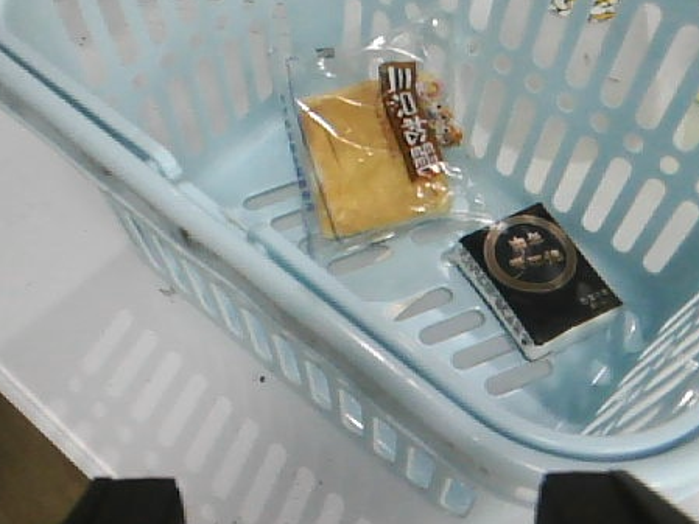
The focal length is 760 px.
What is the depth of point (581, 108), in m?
0.369
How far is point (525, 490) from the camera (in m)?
0.194
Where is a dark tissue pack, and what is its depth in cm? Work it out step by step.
Location: (551, 299)
Edges: (494, 224), (580, 337)
Size in the image = √((580 - 494)² + (337 - 224)²) = 142 px
Physical size ≈ 7.4 cm
Distance from the camera = focal length · physical size / size in the image = 760 · 7.4 / 142 = 39.6 cm
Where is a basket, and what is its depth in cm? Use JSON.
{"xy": [671, 117], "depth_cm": 33.9}
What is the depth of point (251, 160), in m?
0.462
